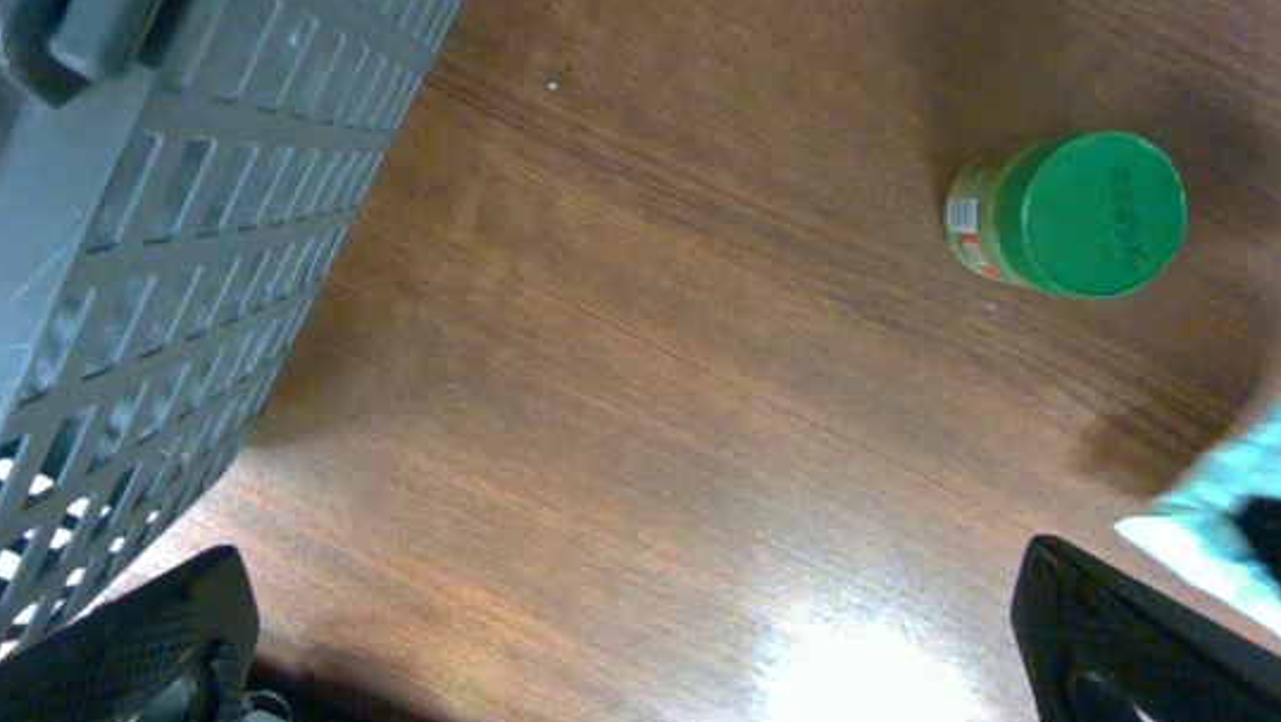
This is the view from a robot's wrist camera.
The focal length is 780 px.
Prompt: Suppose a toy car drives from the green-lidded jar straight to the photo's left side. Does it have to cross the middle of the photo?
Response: yes

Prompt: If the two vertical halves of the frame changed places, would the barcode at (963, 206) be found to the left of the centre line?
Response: yes

